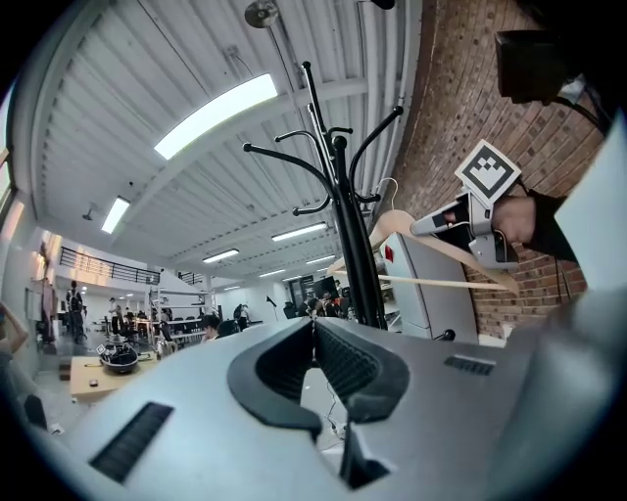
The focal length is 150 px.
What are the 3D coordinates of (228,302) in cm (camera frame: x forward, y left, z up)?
(398.4, 256.4, -165.2)

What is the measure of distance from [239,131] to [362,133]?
60.34 inches

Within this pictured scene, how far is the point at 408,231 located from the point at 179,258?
4803 millimetres

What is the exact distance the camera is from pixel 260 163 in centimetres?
177.1

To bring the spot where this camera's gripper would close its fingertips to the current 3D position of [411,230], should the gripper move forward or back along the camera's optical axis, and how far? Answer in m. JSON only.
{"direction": "forward", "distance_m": 0.121}

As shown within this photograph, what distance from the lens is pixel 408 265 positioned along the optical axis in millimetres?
1063

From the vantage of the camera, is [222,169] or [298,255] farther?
[298,255]

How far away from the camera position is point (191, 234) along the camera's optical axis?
2.73 m

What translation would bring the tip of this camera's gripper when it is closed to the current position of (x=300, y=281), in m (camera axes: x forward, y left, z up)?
(4.115, 0.388, -0.902)

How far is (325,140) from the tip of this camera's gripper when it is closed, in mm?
392

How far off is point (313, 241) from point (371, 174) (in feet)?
7.61

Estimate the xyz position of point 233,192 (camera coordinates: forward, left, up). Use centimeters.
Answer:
(211.0, 127.0, 90.2)

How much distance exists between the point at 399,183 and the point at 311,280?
10.815ft

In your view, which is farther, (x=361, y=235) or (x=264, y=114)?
(x=264, y=114)

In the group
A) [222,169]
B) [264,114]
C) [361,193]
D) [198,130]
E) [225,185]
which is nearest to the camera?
[198,130]

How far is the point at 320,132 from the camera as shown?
1.087 ft

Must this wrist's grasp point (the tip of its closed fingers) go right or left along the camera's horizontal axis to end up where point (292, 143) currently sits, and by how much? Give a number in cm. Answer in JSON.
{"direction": "left", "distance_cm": 26.9}

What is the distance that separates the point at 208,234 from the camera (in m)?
2.96

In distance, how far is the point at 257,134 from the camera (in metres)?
1.38

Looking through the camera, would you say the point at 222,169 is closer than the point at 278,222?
Yes

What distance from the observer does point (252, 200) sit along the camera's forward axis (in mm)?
2404

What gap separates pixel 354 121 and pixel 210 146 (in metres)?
1.66

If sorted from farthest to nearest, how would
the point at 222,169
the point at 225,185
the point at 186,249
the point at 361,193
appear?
the point at 186,249 → the point at 361,193 → the point at 225,185 → the point at 222,169

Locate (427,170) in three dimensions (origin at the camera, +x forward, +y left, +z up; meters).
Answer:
(1.164, -1.146, 0.784)

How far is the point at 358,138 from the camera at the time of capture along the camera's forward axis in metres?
1.71

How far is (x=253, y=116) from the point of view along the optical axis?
991 millimetres

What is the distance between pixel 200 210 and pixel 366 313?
3.00m
